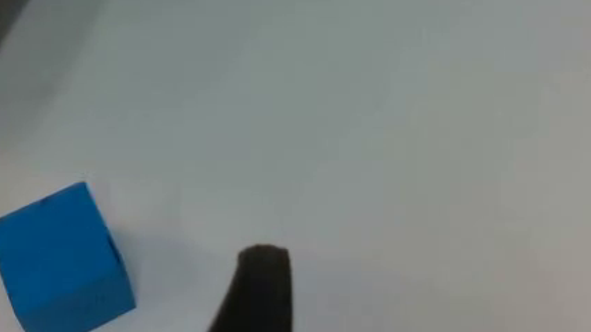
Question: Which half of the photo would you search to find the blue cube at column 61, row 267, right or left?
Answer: Left

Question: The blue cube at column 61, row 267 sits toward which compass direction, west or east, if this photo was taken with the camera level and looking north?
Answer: West

